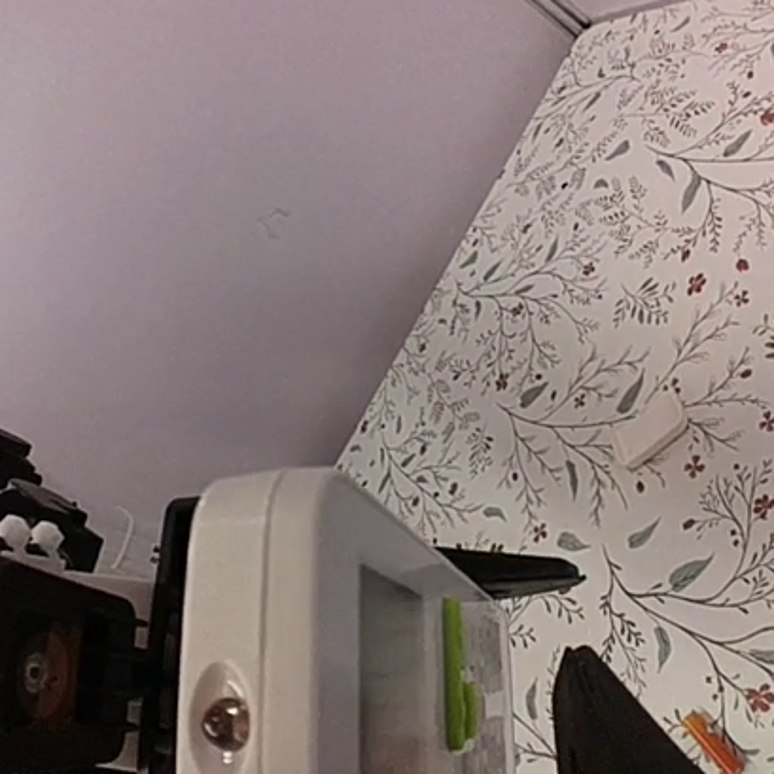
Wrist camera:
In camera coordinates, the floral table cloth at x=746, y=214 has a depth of 40.8 centimetres.
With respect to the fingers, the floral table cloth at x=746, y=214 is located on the right.
